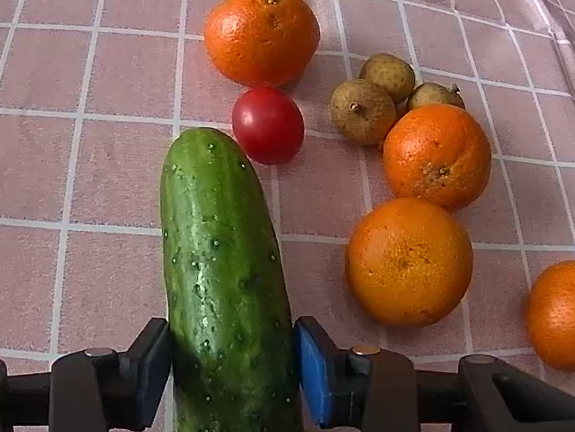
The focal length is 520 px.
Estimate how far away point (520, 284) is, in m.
0.204
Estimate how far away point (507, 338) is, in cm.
19.2
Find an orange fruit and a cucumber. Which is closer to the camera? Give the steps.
Orange fruit: at (408, 257), depth ≈ 16.1 cm
Cucumber: at (226, 286), depth ≈ 13.7 cm
Comparison: 13.7 < 16.1
Closer to the camera: cucumber
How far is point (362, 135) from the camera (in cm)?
20.2
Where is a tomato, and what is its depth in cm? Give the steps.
Pixel: (268, 125)
Opposite edges: (268, 87), (268, 164)
Span in pixels = 164 − 87 = 77 px
Physical span ≈ 2.9 cm
Distance = focal length × physical span ÷ span in pixels = 520 × 2.9 ÷ 77 = 19.6 cm
